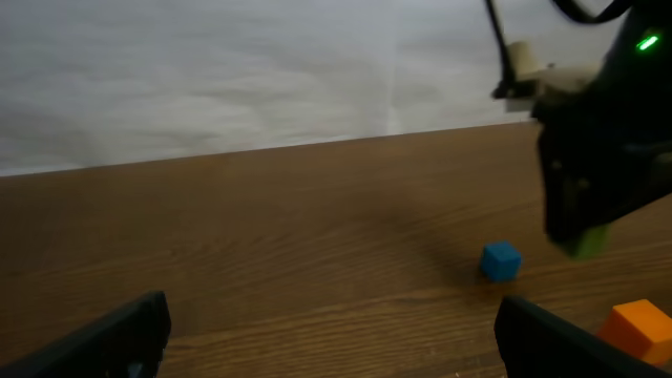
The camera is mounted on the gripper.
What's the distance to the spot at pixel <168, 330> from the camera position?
4.0 in
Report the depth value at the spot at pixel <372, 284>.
13.3 in
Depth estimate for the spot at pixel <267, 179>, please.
21.1 in
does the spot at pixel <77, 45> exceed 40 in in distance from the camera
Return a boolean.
false
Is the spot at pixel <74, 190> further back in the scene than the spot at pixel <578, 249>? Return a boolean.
true
